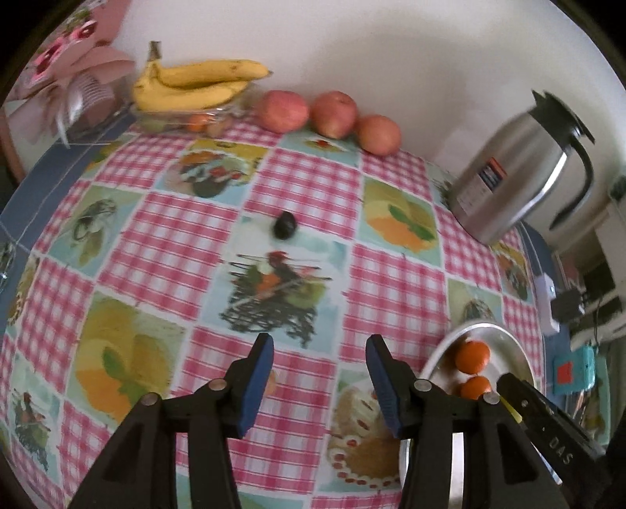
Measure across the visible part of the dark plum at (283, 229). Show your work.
True size ≈ 2.8 cm
Endpoints: (279, 239), (292, 213)
Size in pixels = √((292 − 279)² + (239 − 213)²) = 29 px
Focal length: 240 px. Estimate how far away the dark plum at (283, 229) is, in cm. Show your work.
Distance = focal length × true size ÷ size in pixels = 240 × 2.8 ÷ 29 = 23.2 cm
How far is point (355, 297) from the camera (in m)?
0.22
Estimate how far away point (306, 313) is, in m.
0.21
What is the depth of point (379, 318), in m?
0.22
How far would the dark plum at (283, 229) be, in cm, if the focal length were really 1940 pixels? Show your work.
Distance = focal length × true size ÷ size in pixels = 1940 × 2.8 ÷ 29 = 187.3 cm
